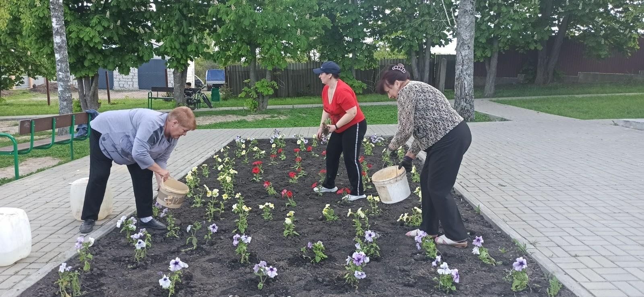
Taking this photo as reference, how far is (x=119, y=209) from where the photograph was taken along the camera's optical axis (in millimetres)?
5859

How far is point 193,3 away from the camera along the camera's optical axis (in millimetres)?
16906

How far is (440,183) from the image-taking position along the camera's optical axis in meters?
4.30

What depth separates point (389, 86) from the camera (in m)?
4.40

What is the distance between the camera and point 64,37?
463 inches

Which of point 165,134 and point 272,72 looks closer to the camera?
point 165,134

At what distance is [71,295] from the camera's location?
12.0 ft

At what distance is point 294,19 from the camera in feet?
54.3

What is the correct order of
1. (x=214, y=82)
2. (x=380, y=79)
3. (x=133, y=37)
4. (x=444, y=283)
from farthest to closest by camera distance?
(x=214, y=82) > (x=133, y=37) > (x=380, y=79) > (x=444, y=283)

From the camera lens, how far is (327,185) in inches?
258

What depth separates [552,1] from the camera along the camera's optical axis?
23.4 meters

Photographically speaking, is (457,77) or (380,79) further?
(457,77)

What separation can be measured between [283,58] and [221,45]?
2011 mm

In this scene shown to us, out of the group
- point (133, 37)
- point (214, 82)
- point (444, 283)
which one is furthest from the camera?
point (214, 82)

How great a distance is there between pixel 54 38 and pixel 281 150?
6.57 meters

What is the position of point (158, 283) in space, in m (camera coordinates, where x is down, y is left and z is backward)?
(1.01, 1.22, -3.86)

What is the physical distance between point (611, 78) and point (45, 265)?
95.0ft

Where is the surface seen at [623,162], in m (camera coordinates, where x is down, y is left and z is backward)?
(0.22, -4.68, -8.02)

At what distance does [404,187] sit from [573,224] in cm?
167

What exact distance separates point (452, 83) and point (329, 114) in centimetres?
2295

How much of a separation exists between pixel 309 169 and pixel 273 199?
1795 mm

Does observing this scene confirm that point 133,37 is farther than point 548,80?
No

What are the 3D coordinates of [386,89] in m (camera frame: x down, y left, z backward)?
(-0.51, -0.55, -4.43)
